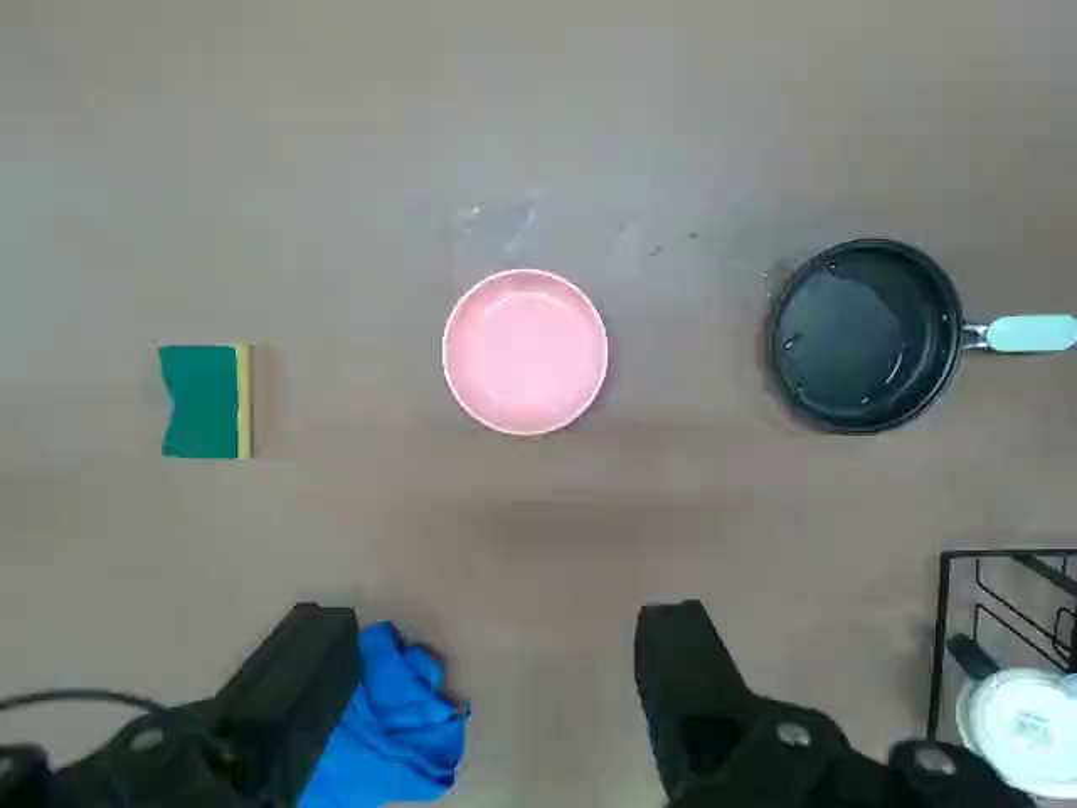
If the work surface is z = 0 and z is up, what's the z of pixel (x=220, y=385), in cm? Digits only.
2.3
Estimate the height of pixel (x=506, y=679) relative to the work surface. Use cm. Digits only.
0.0
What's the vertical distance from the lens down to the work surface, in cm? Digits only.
57.9
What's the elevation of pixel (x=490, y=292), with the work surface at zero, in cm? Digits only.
2.9
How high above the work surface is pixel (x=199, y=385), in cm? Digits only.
2.3
